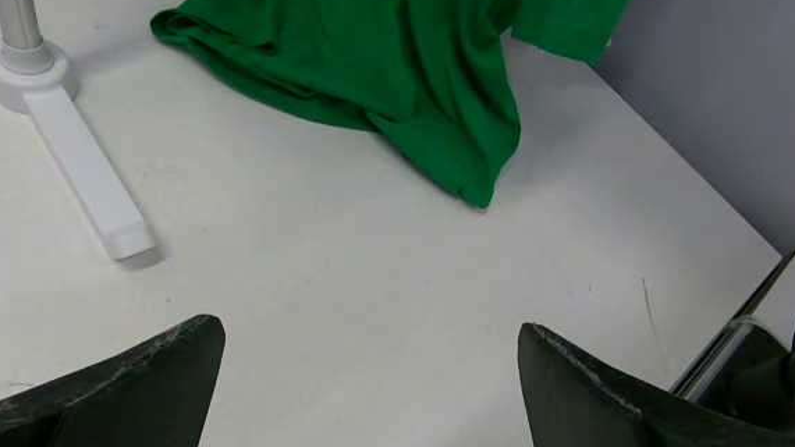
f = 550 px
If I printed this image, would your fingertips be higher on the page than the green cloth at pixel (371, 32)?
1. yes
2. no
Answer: 2
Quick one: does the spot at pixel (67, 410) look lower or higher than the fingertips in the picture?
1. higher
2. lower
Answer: 2
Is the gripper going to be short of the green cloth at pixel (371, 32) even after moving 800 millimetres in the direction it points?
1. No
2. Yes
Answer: 1
